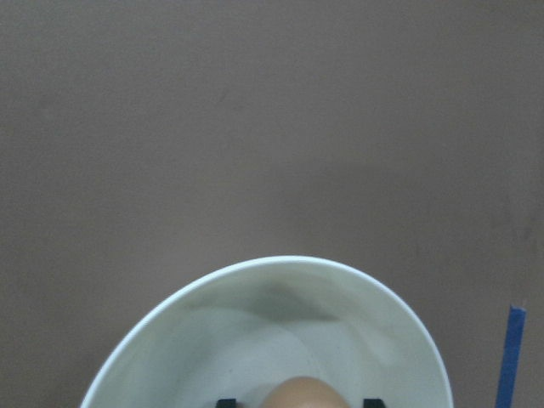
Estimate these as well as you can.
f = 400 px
pixel (164, 110) z distance from camera	155 mm
pixel (422, 92) distance to camera	192 mm
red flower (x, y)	not found
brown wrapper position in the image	can't see any brown wrapper
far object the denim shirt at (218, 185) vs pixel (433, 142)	not visible
